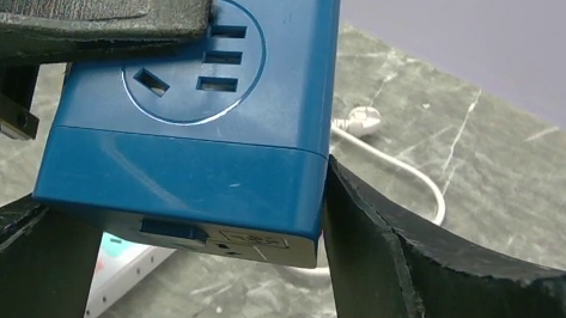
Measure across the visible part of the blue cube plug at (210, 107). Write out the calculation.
Physical size ≈ 5.7 cm
Endpoints: (62, 92), (329, 120)
Size in the image = √((329 - 62)² + (120 - 92)²) = 268 px
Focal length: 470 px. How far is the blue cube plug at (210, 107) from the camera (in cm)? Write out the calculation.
Distance from the camera = focal length × physical size / size in the image = 470 × 5.7 / 268 = 10.0 cm
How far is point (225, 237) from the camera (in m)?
0.098
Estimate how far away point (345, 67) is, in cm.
59.6
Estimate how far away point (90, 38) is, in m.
0.100
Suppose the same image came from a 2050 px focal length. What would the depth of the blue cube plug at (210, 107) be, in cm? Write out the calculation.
Distance from the camera = focal length × physical size / size in the image = 2050 × 5.7 / 268 = 43.6 cm
